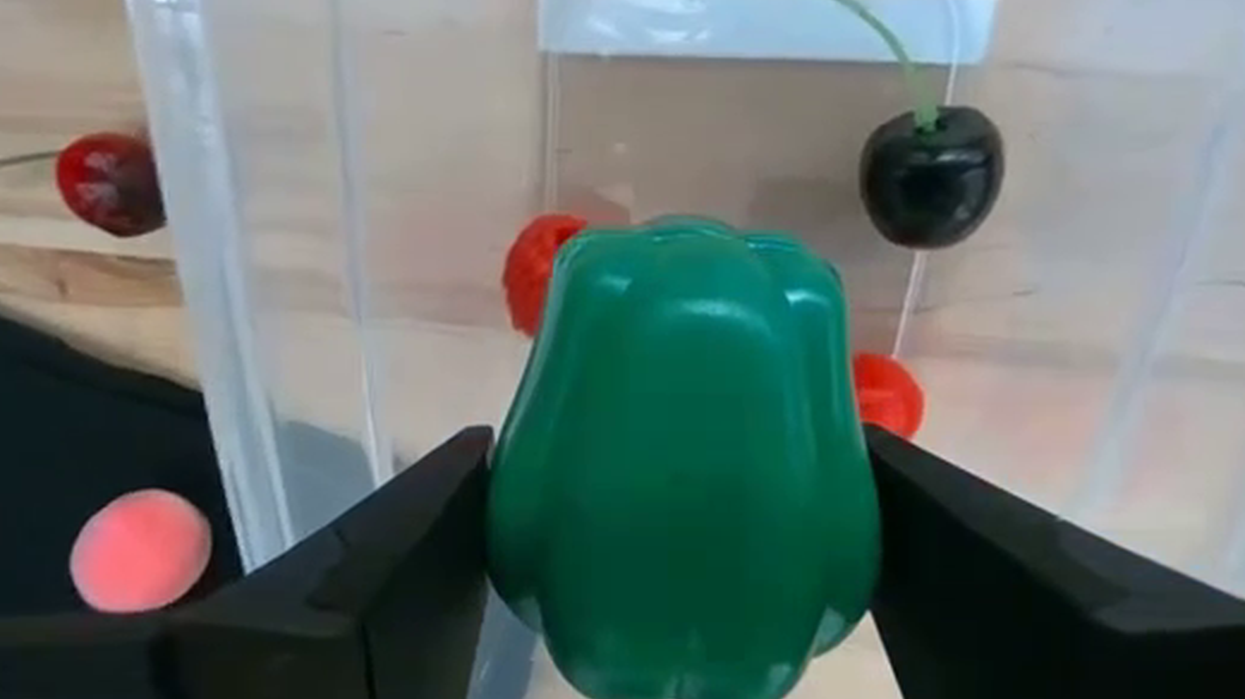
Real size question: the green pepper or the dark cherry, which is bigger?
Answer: green pepper
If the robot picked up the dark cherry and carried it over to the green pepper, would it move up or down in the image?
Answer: down
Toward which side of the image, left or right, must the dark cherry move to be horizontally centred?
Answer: left
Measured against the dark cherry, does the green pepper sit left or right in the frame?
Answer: left
